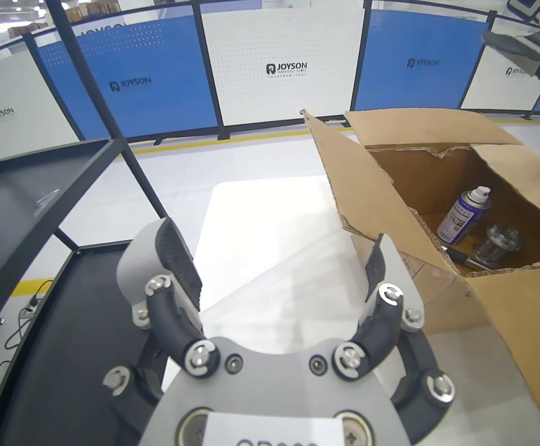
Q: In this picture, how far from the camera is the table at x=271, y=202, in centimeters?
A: The camera is 47.1 centimeters from the table at x=271, y=202.
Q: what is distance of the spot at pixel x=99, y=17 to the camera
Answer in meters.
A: I'd estimate 1.365 meters.
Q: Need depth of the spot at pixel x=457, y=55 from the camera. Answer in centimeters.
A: 184.7 centimeters, roughly.
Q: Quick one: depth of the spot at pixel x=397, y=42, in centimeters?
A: I'd estimate 177.2 centimeters.
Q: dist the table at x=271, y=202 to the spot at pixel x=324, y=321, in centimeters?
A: Looks like 27.5 centimeters.
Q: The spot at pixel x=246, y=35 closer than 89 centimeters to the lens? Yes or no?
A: no
